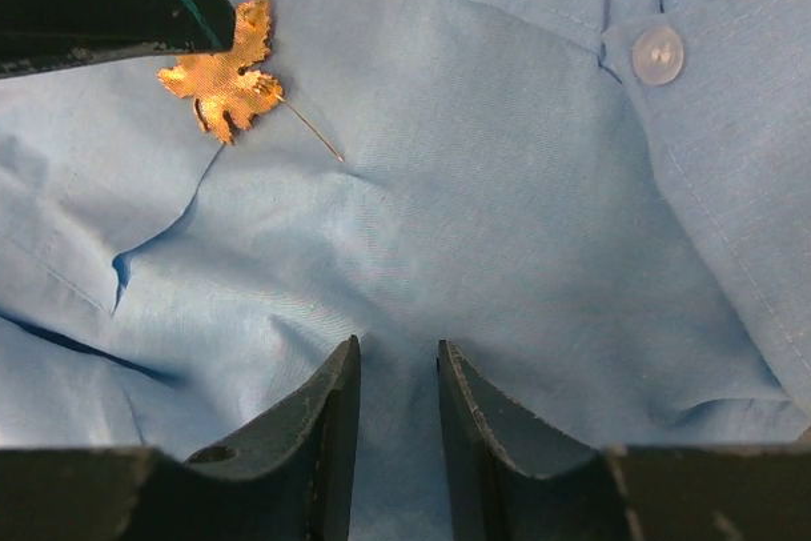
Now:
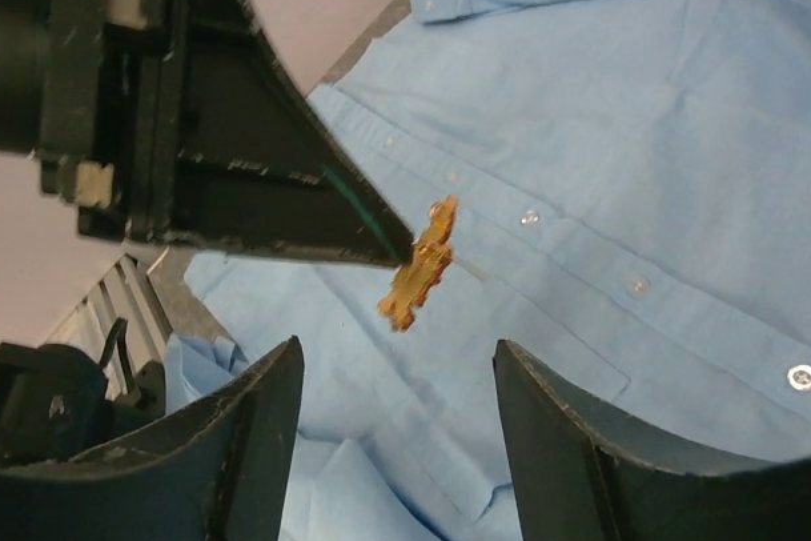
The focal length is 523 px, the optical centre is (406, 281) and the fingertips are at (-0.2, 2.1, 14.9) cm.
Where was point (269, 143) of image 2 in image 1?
out of view
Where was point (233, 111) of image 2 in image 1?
out of view
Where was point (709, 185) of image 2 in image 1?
out of view
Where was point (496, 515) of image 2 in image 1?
[134, 294]
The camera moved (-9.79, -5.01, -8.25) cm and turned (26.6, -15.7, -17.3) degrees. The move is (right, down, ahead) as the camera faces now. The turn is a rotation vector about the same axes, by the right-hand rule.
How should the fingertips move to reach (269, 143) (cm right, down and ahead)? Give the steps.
Same point in image 1: out of view, so can't triangulate
Depth by eye ~ 15.2 cm
Right of the camera = (x - centre x) * depth / focal length = (269 - 406) * 15.2 / 523 = -4.0 cm
Down from the camera = (y - centre y) * depth / focal length = (143 - 281) * 15.2 / 523 = -4.0 cm
Offset = (right, down, depth) - fingertips = (-4.0, -4.0, 15.2) - (-0.2, 2.1, 14.9) = (-3.8, -6.1, 0.3) cm
Between the fingers? no
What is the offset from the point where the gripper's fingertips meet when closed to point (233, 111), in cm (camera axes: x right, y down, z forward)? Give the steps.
Same point in image 1: out of view, so can't triangulate
Depth by eye ~ 14.7 cm
Right of the camera = (x - centre x) * depth / focal length = (233 - 406) * 14.7 / 523 = -4.9 cm
Down from the camera = (y - centre y) * depth / focal length = (111 - 281) * 14.7 / 523 = -4.8 cm
Offset = (right, down, depth) - fingertips = (-4.9, -4.8, 14.7) - (-0.2, 2.1, 14.9) = (-4.7, -6.9, -0.2) cm
Between the fingers? no
